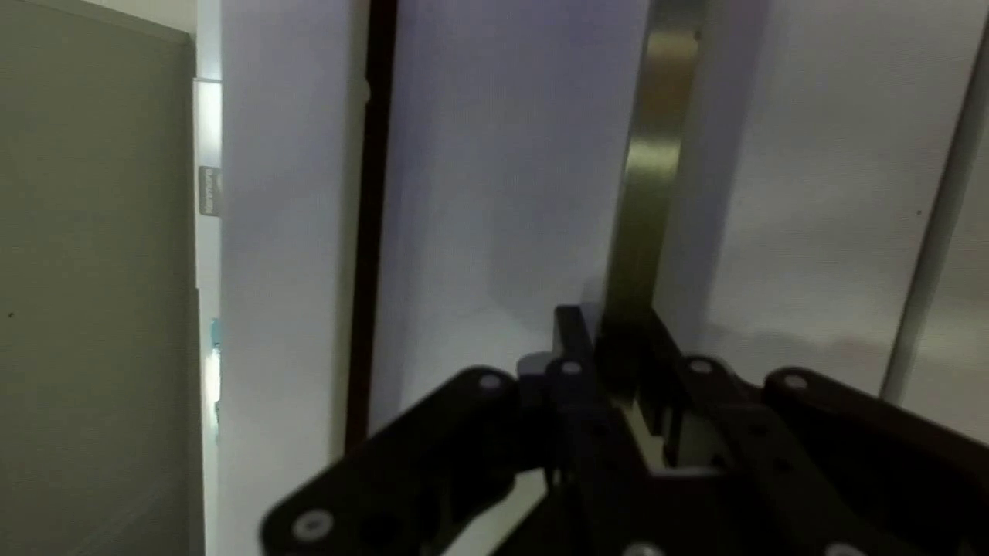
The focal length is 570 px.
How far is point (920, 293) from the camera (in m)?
0.158
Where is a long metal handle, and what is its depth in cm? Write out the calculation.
Pixel: (653, 177)
Endpoints: (626, 158), (677, 168)
Apparent span = sqrt((677 - 626)**2 + (168 - 158)**2) = 52 px
Actual span ~ 1.3 cm
Distance from the camera = focal length * actual span / apparent span = 570 * 1.3 / 52 = 14.2 cm
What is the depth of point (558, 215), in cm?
16.3
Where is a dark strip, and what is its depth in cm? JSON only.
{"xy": [375, 215], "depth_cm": 16.6}
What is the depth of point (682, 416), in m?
0.121
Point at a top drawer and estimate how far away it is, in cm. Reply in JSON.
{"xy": [494, 193], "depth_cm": 16.4}
